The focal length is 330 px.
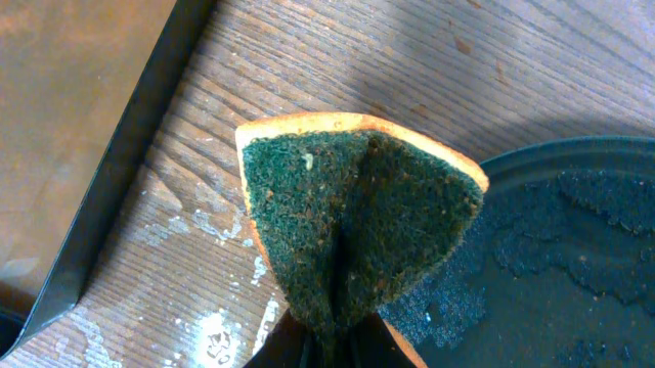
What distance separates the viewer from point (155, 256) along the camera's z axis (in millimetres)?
189

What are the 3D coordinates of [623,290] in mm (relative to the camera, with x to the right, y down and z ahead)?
(170, 61, 190)

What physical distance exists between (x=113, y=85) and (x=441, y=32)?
0.648 ft

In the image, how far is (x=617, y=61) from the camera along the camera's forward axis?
204mm

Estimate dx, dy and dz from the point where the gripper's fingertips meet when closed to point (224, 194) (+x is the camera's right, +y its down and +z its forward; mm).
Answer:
(-60, -28, 97)

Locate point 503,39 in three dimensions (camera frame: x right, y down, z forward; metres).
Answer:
(0.106, -0.090, 0.203)

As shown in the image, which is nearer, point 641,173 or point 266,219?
point 266,219

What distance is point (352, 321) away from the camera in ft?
0.230

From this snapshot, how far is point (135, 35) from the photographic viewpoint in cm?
19.3

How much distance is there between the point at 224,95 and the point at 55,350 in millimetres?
172

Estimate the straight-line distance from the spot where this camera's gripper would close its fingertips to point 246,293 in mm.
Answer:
109

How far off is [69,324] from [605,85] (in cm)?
34.7

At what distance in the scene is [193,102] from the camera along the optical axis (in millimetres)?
195

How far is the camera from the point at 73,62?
0.190 m

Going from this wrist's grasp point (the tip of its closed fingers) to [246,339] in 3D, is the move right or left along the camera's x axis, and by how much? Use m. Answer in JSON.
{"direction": "left", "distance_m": 0.047}

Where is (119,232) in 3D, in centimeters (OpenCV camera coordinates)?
(-12.1, 2.7, 18.9)

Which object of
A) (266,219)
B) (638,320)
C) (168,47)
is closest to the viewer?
(266,219)

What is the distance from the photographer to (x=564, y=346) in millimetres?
188

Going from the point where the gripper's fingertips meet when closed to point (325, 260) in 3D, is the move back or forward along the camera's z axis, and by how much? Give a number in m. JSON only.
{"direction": "back", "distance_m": 0.020}

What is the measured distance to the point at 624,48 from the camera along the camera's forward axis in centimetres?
20.5

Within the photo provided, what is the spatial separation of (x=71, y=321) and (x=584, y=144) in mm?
313

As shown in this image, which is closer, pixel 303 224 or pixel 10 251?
pixel 303 224

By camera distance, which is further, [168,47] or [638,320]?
[638,320]

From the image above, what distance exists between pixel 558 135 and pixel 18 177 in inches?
12.45

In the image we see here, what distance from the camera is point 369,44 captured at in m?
0.200

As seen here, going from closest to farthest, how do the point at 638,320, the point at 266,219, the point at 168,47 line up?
the point at 266,219 < the point at 168,47 < the point at 638,320

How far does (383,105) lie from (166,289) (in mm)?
165
